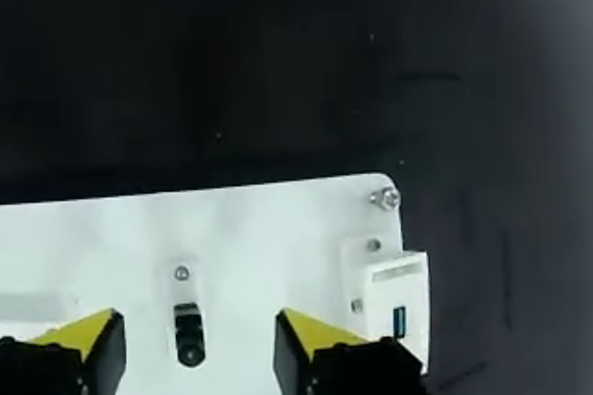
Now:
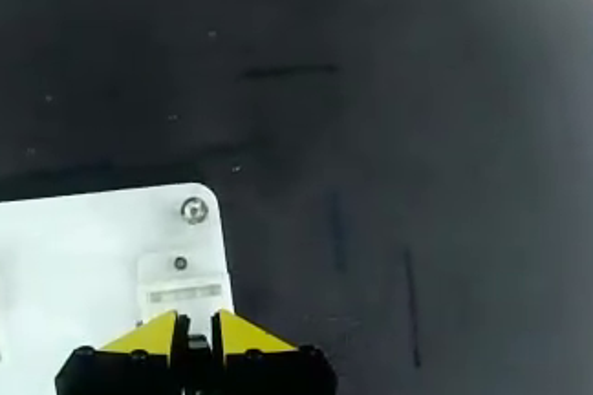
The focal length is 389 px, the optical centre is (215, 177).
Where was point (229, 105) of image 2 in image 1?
[393, 107]
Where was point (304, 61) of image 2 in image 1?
[440, 73]
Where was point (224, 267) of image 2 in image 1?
[400, 247]
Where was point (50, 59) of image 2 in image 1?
[229, 44]
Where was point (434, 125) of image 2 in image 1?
[521, 133]
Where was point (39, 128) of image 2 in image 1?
[227, 115]
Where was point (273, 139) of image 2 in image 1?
[425, 139]
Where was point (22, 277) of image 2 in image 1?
[224, 266]
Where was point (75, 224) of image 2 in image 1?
[280, 211]
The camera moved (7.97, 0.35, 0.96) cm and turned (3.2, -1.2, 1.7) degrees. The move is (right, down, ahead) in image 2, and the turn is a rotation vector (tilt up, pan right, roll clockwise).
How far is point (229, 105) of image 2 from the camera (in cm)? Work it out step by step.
In image 1: (393, 107)
Lens distortion: too large to triangulate
Estimated depth: about 15.6 cm
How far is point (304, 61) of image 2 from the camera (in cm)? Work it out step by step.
In image 1: (440, 73)
Lens distortion: too large to triangulate
Estimated depth: about 16.3 cm
